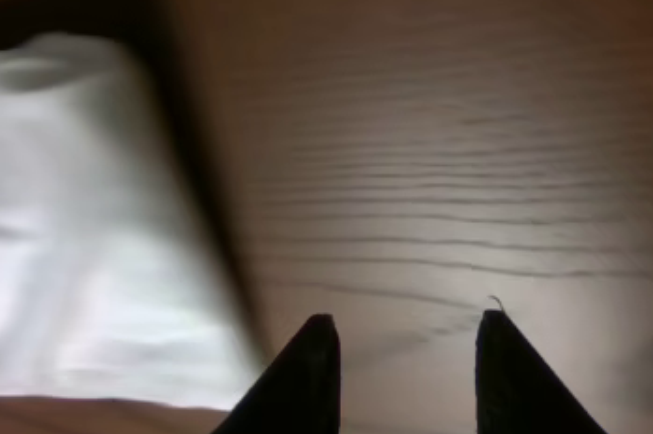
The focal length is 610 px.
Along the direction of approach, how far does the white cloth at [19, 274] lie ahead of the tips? 10.0 cm
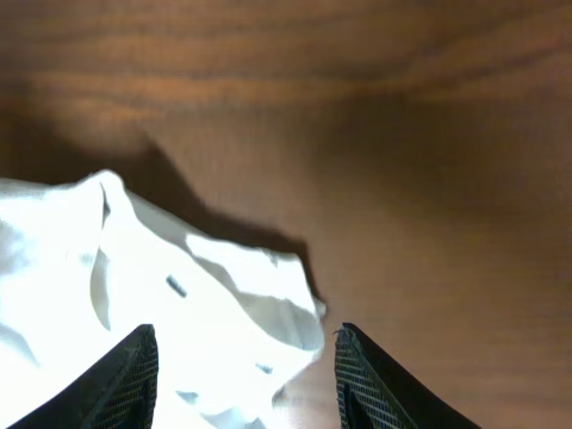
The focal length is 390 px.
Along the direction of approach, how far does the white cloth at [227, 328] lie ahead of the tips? 7.8 cm
